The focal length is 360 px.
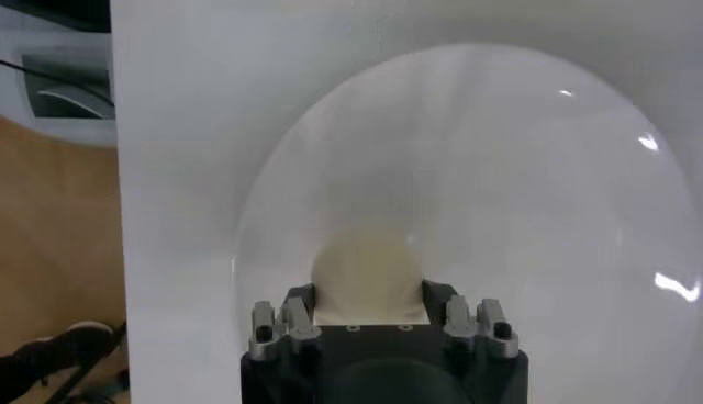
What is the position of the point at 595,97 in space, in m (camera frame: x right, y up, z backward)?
(0.152, 0.070, -0.226)

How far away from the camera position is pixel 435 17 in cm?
23.9

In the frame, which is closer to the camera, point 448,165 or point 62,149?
point 448,165

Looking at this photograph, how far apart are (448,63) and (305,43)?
9.4 centimetres

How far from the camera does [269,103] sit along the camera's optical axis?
0.243 metres

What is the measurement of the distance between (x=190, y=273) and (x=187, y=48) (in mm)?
153

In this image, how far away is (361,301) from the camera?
0.223 m

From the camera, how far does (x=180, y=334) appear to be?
259 millimetres

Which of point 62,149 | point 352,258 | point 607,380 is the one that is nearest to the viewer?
point 352,258

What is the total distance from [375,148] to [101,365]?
47.20 inches

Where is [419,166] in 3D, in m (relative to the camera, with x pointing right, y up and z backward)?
(0.042, 0.028, -0.238)

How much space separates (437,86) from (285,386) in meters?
0.185

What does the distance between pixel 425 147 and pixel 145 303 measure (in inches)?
8.80

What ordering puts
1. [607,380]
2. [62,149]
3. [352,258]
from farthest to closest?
[62,149] → [607,380] → [352,258]

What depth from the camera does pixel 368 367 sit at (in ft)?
0.435

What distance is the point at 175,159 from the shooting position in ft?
0.805

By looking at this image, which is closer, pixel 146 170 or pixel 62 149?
pixel 146 170

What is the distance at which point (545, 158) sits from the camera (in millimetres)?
240

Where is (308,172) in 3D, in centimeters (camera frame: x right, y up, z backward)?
(-2.9, 2.3, -22.9)

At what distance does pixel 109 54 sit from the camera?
71.4cm

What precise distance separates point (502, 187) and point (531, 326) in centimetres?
10.4

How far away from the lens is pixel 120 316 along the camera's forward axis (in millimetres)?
1026
